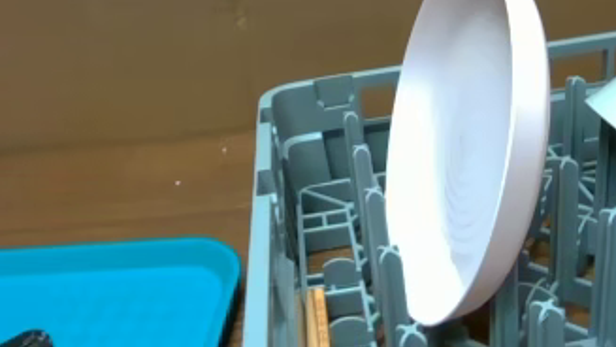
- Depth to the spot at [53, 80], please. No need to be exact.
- 26 inches
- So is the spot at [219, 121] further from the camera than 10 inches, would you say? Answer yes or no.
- Yes
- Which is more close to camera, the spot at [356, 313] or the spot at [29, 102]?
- The spot at [356, 313]
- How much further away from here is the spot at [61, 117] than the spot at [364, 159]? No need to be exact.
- 12 inches
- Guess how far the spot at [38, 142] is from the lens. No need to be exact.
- 28 inches
